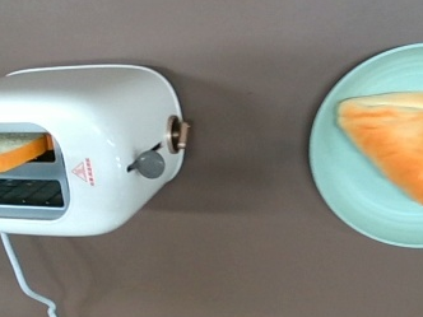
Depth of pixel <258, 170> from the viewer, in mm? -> Around 526 mm.
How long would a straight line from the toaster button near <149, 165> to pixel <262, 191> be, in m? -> It's about 0.170 m.
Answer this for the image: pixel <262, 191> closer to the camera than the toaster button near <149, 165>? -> No
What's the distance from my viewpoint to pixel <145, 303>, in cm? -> The depth is 62.6 cm.
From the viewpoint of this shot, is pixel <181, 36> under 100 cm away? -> Yes
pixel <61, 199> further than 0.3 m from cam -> Yes
